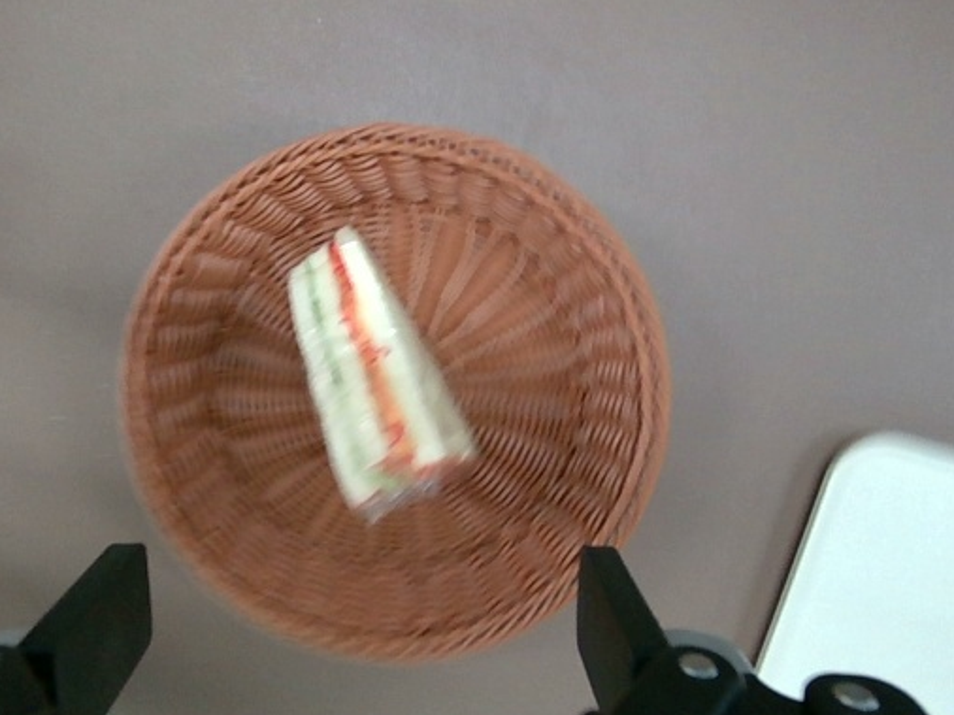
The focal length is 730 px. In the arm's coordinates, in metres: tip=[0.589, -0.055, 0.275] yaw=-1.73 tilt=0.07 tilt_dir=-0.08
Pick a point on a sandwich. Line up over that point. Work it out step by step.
Sandwich: at (372, 380)
Spot straight below the gripper: (396, 403)
Offset right in the picture ≈ -0.012 m
Offset up in the picture ≈ 0.009 m
Picture right, in the arm's axes = (cos(yaw), sin(yaw)) = (cos(-1.73), sin(-1.73)) = (-0.159, -0.987)
Picture up, in the arm's axes = (-sin(yaw), cos(yaw)) = (0.987, -0.159)
Move = offset right · picture right + offset up · picture up = -0.012 · (-0.159, -0.987) + 0.009 · (0.987, -0.159) = (0.011, 0.010) m
Target = tip + move = (0.589, -0.055) + (0.011, 0.010) = (0.600, -0.045) m
Length of the move = √(0.011² + 0.010²) = 0.015 m
Lined up before moving (within 0.02 m)? 0.015 < 0.02, so yes
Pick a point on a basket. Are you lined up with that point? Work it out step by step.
Basket: at (570, 295)
Spot straight below the gripper: (396, 403)
Offset right in the picture ≈ 0.095 m
Offset up in the picture ≈ 0.043 m
Picture right, in the arm's axes = (cos(yaw), sin(yaw)) = (cos(-1.73), sin(-1.73)) = (-0.159, -0.987)
Picture up, in the arm's axes = (-sin(yaw), cos(yaw)) = (0.987, -0.159)
Move = offset right · picture right + offset up · picture up = 0.095 · (-0.159, -0.987) + 0.043 · (0.987, -0.159) = (0.027, -0.101) m
Target = tip + move = (0.589, -0.055) + (0.027, -0.101) = (0.616, -0.156) m
Length of the move = √(0.027² + (-0.101)²) = 0.105 m
Lined up (within 0.02 m)? 0.105 ≥ 0.02, so no
